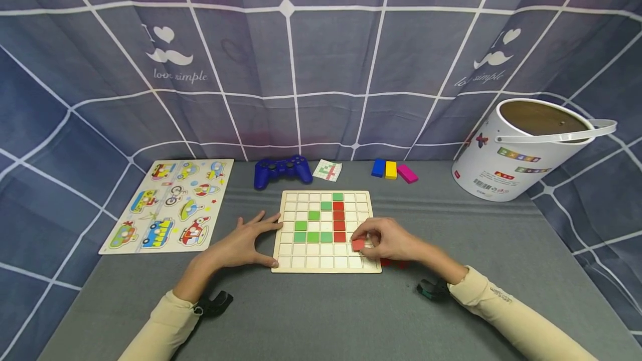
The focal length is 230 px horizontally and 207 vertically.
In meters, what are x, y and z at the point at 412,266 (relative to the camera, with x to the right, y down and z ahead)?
(0.183, 0.196, 0.476)

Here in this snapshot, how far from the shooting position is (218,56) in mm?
430

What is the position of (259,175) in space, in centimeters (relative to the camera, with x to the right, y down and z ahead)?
(-16.6, -1.5, 60.0)

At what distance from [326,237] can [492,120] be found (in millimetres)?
462

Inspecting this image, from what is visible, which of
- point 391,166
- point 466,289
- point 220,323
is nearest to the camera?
point 466,289

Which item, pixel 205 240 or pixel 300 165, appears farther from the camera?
pixel 300 165

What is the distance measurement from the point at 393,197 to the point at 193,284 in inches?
18.36

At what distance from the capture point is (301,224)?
53.4 cm

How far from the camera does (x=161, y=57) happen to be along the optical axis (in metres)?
0.444

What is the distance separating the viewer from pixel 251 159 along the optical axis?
67.8 centimetres

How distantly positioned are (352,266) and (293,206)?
8.11 inches

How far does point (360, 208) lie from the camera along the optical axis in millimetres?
565

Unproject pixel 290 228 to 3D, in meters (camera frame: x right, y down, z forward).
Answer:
(-0.075, 0.121, 0.527)

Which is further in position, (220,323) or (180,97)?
(180,97)

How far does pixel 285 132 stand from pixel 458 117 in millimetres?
433

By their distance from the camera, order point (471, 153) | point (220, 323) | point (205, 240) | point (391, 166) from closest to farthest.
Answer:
point (220, 323) → point (205, 240) → point (471, 153) → point (391, 166)

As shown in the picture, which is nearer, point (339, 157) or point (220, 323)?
point (220, 323)

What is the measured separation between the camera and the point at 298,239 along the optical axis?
1.670 feet

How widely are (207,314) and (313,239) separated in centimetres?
23.9

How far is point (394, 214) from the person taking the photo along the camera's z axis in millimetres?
562

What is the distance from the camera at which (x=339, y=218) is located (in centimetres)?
54.5

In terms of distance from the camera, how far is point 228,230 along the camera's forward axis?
522 millimetres

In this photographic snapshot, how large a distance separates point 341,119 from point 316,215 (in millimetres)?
267
